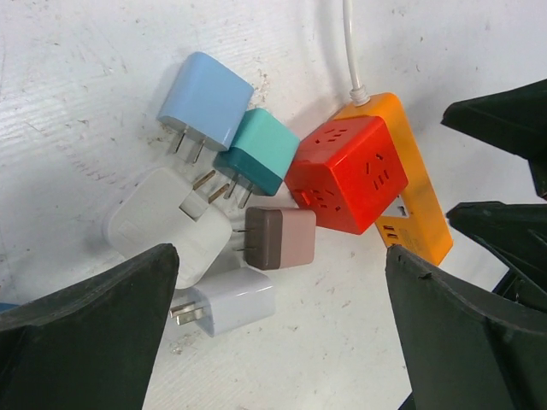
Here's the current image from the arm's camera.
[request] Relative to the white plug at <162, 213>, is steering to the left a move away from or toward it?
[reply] Toward.
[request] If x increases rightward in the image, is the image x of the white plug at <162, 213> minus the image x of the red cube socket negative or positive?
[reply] Negative.
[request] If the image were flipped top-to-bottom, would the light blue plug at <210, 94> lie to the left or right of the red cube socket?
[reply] Left.
